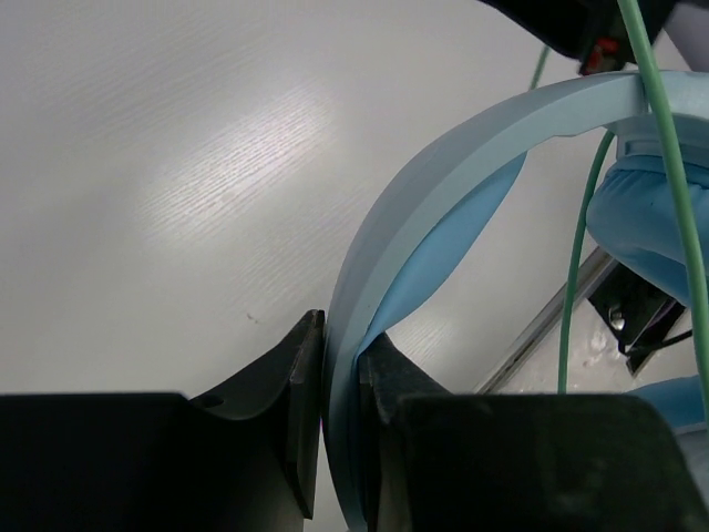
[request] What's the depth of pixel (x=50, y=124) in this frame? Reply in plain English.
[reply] From the viewpoint of this photo, pixel (x=50, y=124) is 32.7 centimetres away.
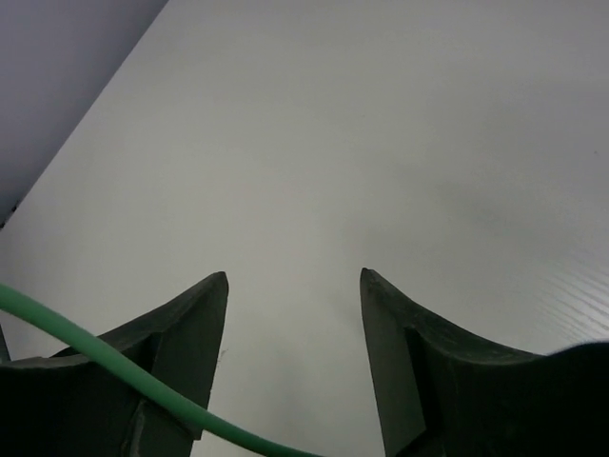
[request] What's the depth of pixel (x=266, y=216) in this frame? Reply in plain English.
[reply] From the viewpoint of this photo, pixel (x=266, y=216) is 29.1 centimetres away.
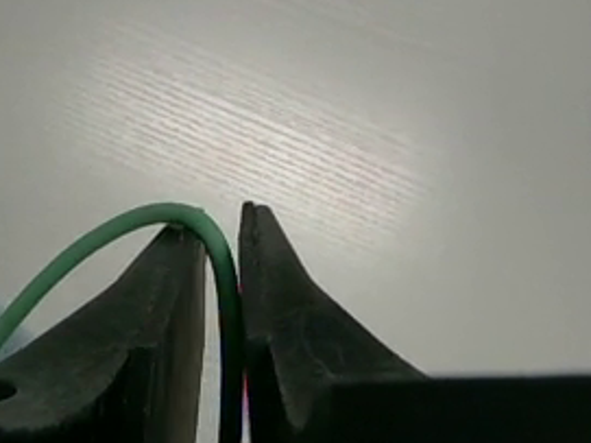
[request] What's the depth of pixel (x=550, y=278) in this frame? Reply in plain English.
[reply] From the viewpoint of this photo, pixel (x=550, y=278) is 43.7 centimetres away.
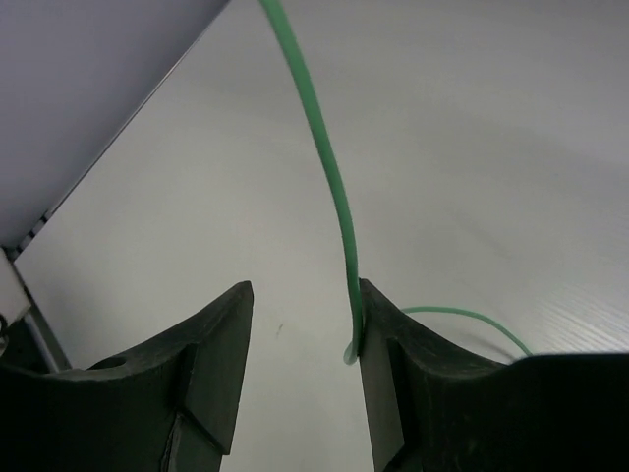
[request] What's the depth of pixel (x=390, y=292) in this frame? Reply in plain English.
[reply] From the viewpoint of this photo, pixel (x=390, y=292) is 31.9 centimetres away.
